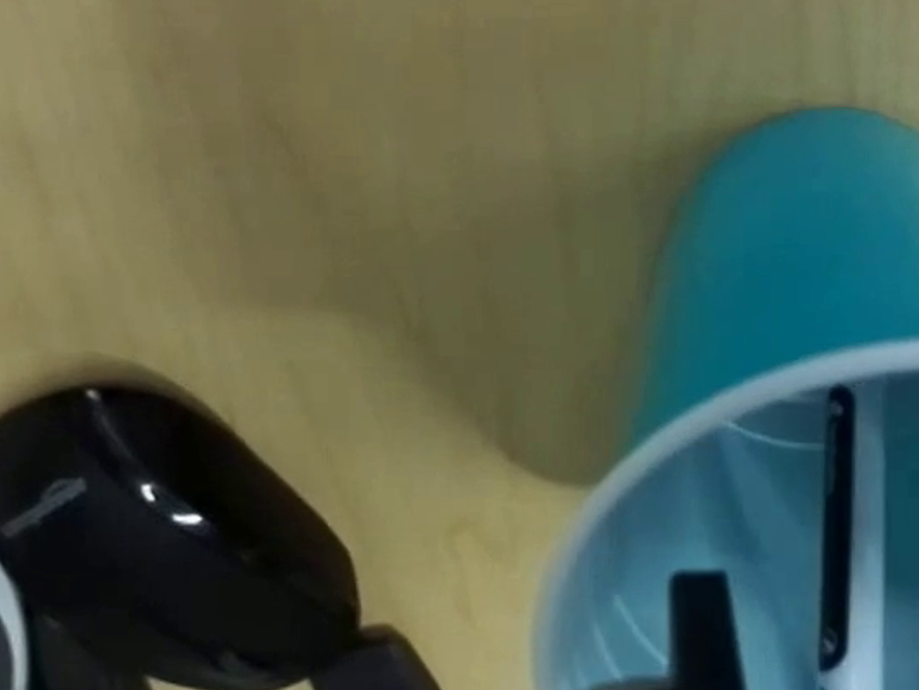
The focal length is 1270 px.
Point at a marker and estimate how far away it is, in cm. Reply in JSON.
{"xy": [850, 592], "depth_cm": 21.2}
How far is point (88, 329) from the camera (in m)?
0.270
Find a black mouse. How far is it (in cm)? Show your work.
Pixel: (168, 549)
Edges: (18, 407), (293, 682)
Size in the image = √((293 − 18)² + (682 − 407)²) = 389 px
Physical size ≈ 8.5 cm
Distance = focal length × physical size ÷ size in the image = 1270 × 8.5 ÷ 389 = 27.8 cm
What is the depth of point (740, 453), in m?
0.246
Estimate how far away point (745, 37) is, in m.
0.233
